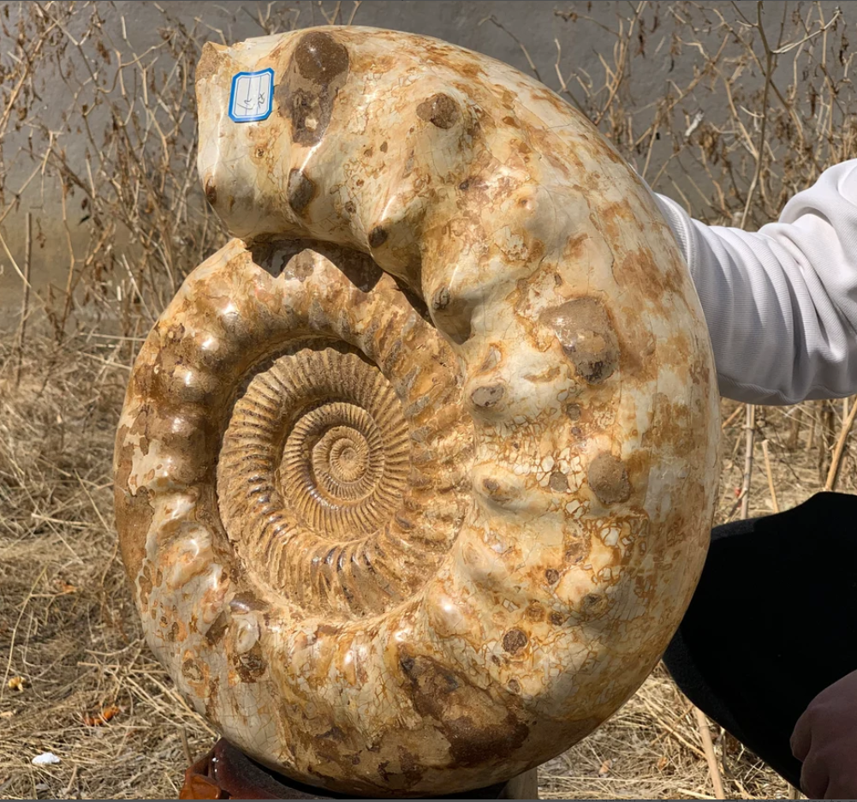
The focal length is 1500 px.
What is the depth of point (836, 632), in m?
1.12
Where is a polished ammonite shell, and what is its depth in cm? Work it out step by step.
Pixel: (413, 423)
Opposite edges: (413, 37), (418, 793)
Size in pixels = sqrt((418 - 413)^2 + (793 - 37)^2) = 756 px
True size: about 46.8 cm
Depth = focal length * true size / size in pixels = 1500 * 46.8 / 756 = 92.9 cm
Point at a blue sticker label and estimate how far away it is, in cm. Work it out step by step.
Pixel: (251, 96)
Opposite edges: (239, 122), (264, 69)
Size in pixels = sqrt((264 - 239)^2 + (122 - 69)^2) = 59 px
True size: about 3.7 cm
Depth = focal length * true size / size in pixels = 1500 * 3.7 / 59 = 94.1 cm
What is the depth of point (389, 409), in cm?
96.8
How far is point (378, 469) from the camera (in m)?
0.98
